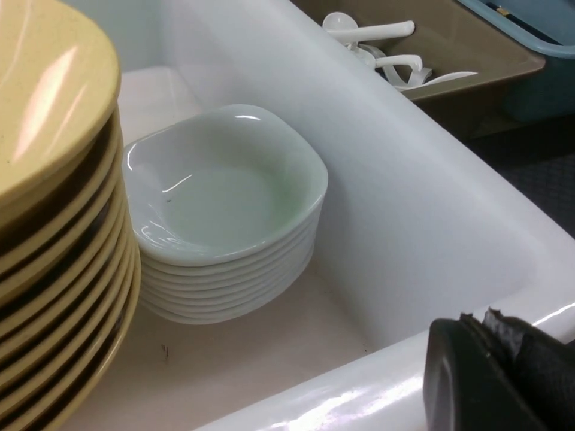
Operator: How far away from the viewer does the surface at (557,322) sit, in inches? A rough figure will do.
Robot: 8 in.
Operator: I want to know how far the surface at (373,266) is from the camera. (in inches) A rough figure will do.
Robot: Its depth is about 13 in.
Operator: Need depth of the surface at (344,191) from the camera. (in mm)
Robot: Looks like 335 mm.
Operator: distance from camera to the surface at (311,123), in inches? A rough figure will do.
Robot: 14 in or so.
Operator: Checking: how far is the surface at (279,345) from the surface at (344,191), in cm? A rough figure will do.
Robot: I get 11 cm.
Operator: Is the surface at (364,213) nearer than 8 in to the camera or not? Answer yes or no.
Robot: no
